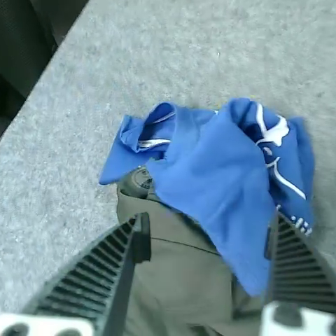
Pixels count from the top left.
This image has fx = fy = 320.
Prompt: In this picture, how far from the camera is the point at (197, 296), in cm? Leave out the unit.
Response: 26.9

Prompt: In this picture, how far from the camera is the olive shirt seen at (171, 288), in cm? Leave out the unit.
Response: 27.3

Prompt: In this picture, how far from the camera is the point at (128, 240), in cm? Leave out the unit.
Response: 11.2

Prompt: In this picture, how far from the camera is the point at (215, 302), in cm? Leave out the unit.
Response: 26.6

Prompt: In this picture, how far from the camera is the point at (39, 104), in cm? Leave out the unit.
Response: 39.3

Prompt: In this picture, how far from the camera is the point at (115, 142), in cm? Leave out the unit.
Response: 34.0

